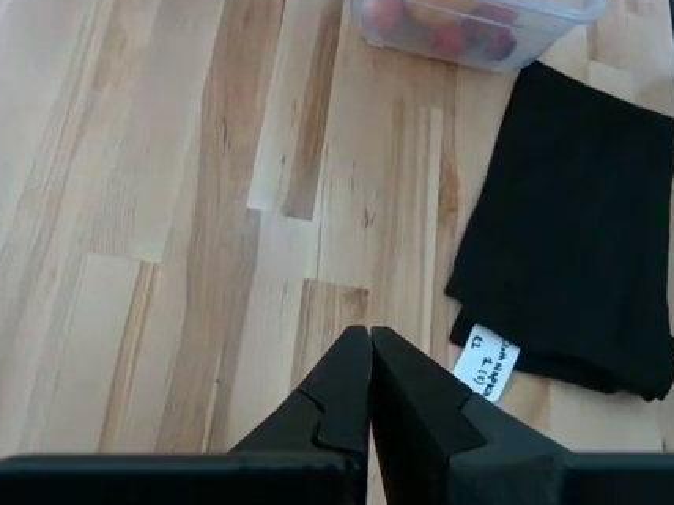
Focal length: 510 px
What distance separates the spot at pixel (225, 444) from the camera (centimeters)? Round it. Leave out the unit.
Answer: 29
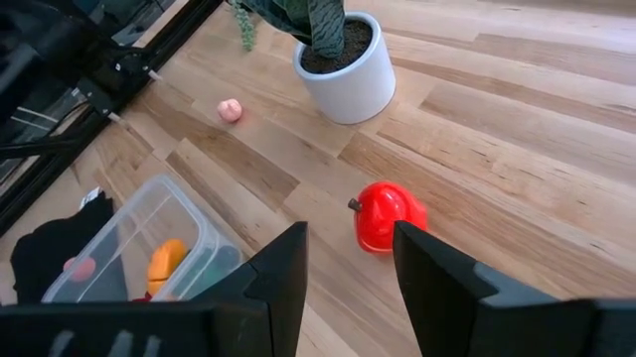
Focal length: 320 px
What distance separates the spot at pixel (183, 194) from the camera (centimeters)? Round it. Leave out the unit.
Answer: 30
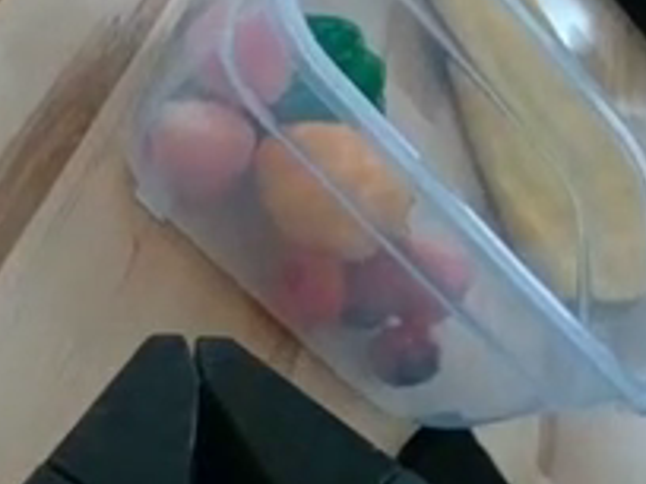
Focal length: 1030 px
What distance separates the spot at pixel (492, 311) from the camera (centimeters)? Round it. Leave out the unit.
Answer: 29
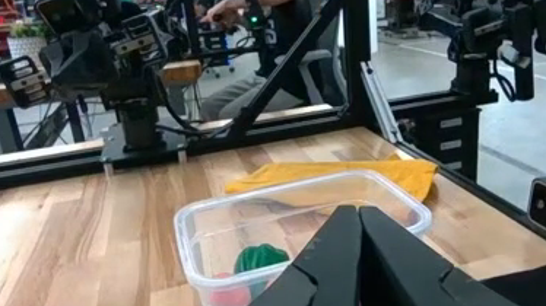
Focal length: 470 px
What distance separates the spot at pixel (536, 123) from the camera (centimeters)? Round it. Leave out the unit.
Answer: 327
